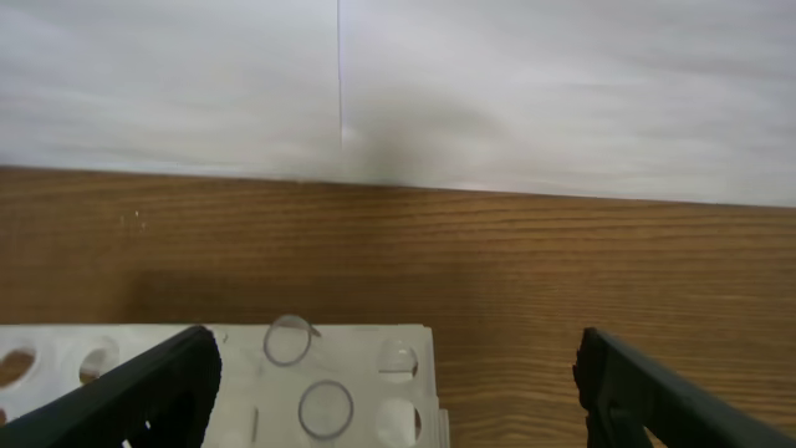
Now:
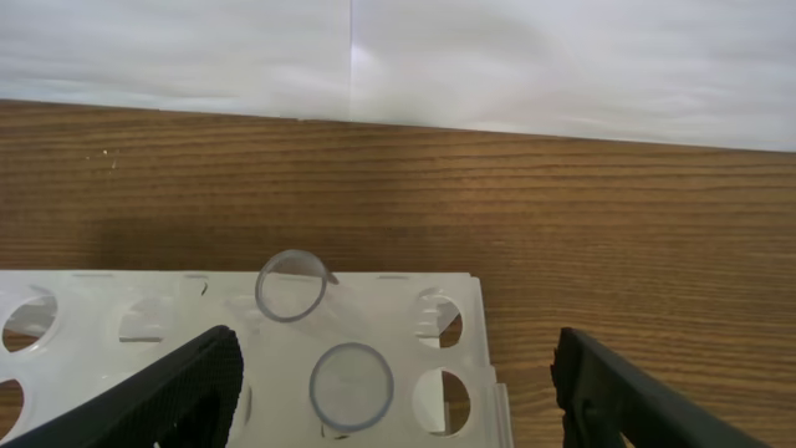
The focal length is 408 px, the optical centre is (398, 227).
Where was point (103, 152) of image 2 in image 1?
[135, 213]
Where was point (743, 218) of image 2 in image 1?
[682, 264]
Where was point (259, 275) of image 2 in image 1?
[264, 328]
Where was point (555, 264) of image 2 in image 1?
[515, 307]
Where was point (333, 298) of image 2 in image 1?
[318, 347]
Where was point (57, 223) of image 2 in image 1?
[97, 275]
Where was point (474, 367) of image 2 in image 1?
[424, 397]
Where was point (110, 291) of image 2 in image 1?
[154, 342]
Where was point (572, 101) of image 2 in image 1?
[530, 166]
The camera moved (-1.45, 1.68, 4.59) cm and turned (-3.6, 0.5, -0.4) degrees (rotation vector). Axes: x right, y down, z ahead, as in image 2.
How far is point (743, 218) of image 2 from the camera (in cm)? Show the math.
In image 1: (682, 264)
Lens distortion: small
Without the rotation = (682, 264) rotated by (3.6, -0.5, 0.4) degrees = (675, 240)
Disparity in x = 675 − 743 = -68 px
Pixels from centre = 675 − 398 = 277 px
Depth = (focal length × move right − pixels from centre × move ahead) ÷ disparity = (408 × (-1.45) − 277 × 4.59) ÷ (-68) = (-591.6 − 1271.43) ÷ (-68) = -1863.03 ÷ (-68) = 27.4 cm
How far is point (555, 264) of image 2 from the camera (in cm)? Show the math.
In image 1: (515, 307)
Lens distortion: small
Without the rotation = (515, 307) rotated by (3.6, -0.5, 0.4) degrees = (510, 281)
Disparity in x = 510 − 555 = -45 px
Pixels from centre = 510 − 398 = 112 px
Depth = (focal length × move right − pixels from centre × move ahead) ÷ disparity = (408 × (-1.45) − 112 × 4.59) ÷ (-45) = (-591.6 − 514.08) ÷ (-45) = -1105.68 ÷ (-45) = 24.6 cm
